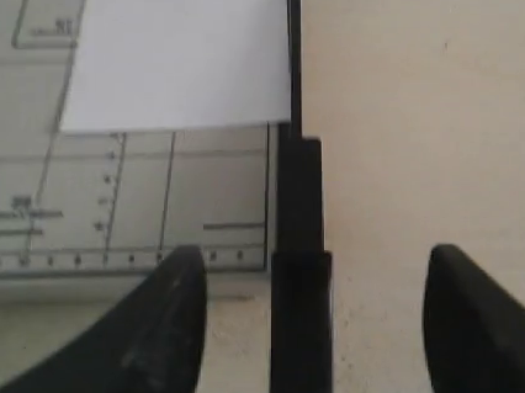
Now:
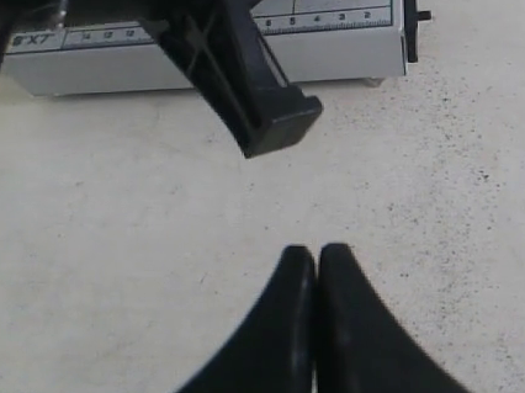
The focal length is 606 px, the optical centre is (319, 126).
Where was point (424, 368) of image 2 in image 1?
on the gripper
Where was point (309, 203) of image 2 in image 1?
out of view
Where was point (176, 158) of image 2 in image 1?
hidden
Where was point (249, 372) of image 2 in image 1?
on the gripper
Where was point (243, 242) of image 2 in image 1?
out of view
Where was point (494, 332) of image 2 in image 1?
out of view
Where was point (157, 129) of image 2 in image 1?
[5, 346]
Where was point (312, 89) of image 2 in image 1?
hidden
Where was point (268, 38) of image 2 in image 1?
[132, 277]
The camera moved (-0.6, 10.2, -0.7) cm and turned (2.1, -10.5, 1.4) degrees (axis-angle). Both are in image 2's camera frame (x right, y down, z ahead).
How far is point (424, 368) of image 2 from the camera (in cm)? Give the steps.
In image 1: it moves with the camera, so can't triangulate
Depth ≈ 7.6 cm
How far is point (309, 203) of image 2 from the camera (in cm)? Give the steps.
In image 1: out of view, so can't triangulate
Depth ≈ 24.5 cm
